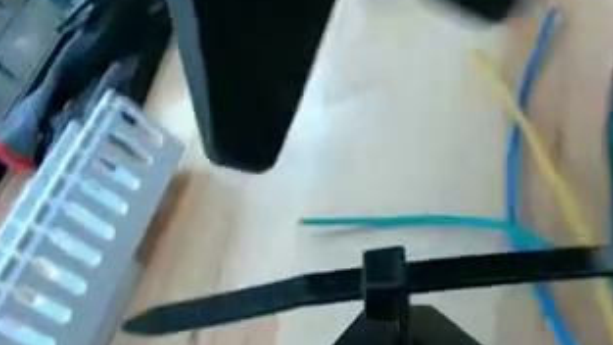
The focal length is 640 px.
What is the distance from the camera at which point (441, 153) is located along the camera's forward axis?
0.240 m

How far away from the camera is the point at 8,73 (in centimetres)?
372.3

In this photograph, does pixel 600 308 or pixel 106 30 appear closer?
pixel 600 308

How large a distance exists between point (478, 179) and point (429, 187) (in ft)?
0.064

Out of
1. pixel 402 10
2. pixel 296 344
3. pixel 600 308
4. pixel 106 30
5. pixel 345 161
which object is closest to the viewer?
pixel 600 308

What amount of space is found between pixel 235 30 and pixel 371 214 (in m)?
0.131

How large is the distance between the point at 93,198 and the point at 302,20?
0.193m

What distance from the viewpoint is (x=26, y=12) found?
3787 mm

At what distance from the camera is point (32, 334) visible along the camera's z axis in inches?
10.38

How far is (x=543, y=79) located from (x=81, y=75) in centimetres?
36.5

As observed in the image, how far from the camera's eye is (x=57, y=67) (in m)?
0.497

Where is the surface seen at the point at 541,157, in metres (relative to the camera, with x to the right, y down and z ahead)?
(0.079, -0.005, 0.210)

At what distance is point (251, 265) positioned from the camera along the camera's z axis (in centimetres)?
26.4

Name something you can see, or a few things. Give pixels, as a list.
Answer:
- cables (604, 293)

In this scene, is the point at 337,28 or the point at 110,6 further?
the point at 110,6

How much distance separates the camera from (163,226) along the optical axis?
32.6 cm

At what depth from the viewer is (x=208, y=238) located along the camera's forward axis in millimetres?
295

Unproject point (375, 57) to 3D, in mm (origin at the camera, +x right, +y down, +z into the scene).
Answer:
(34, -55, 311)
